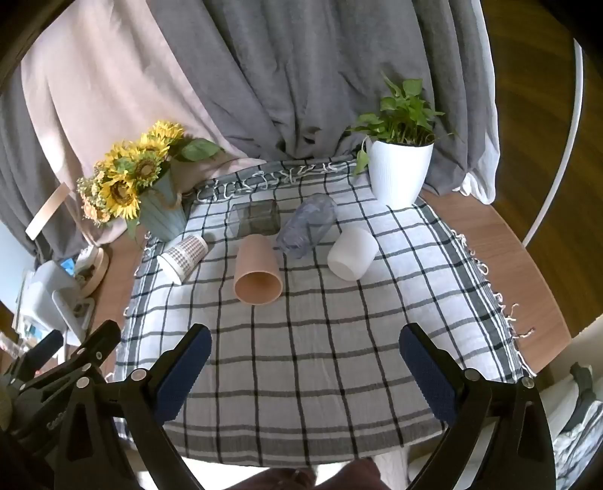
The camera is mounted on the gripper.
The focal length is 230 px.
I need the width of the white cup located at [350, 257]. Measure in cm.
6.3 cm

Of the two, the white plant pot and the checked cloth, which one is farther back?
the white plant pot

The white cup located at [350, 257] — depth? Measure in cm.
33.8 cm

